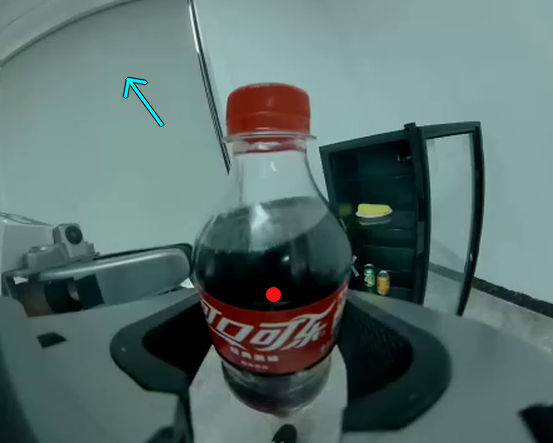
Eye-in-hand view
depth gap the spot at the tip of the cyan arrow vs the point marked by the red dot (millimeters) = 822
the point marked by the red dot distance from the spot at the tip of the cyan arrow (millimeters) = 1599
